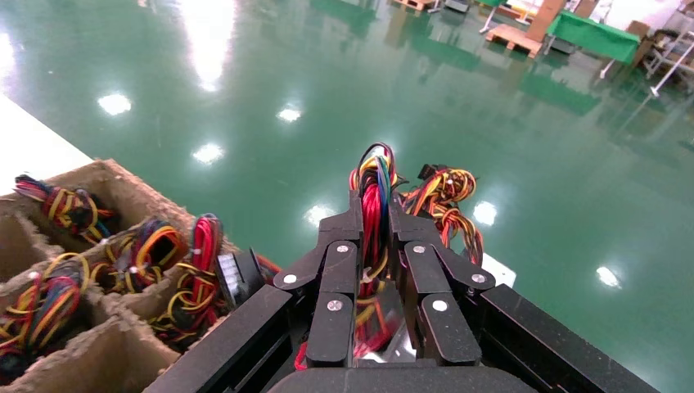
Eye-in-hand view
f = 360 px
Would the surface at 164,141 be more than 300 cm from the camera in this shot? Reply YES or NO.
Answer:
NO.
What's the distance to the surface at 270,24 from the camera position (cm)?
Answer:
Its depth is about 348.0 cm.
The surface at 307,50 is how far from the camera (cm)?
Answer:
Maybe 321.2 cm.
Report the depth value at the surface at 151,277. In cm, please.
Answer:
34.1 cm from the camera.
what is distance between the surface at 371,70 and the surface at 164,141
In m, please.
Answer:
Around 1.958 m.
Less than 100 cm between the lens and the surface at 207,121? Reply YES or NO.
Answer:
NO.
